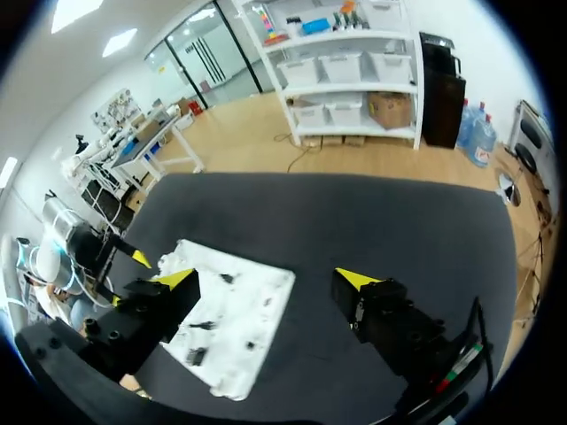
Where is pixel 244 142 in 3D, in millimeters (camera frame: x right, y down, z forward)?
(-330, -738, 2033)

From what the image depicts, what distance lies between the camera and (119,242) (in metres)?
0.27

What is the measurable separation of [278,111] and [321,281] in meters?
2.41

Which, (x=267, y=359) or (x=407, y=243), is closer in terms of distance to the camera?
(x=267, y=359)

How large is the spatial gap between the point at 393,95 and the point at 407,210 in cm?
123.3

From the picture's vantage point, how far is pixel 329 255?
0.946 ft

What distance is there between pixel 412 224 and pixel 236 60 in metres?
3.45

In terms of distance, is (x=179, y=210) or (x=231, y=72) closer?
(x=179, y=210)

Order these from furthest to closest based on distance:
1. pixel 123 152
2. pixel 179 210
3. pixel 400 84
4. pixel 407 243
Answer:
pixel 123 152 > pixel 400 84 > pixel 179 210 > pixel 407 243

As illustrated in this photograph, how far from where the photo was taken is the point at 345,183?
35.9 centimetres

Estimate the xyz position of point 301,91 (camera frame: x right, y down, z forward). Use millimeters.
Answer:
(211, -889, 1226)

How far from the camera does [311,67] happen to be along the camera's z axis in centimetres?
106.1

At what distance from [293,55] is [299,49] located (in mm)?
105

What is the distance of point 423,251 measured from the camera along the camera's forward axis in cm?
22.3

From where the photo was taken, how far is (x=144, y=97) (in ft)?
8.47

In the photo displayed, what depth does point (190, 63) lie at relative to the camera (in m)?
2.46

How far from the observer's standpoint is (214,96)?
3.13 meters

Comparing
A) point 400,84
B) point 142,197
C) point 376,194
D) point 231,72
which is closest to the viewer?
point 376,194

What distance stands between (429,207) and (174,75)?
4.22m

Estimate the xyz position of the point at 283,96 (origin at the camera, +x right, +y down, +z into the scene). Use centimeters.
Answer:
(7.2, -88.8, 131.4)

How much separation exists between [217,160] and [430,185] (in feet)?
6.73

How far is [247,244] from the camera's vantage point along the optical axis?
357 millimetres

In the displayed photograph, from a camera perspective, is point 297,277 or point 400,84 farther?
point 400,84
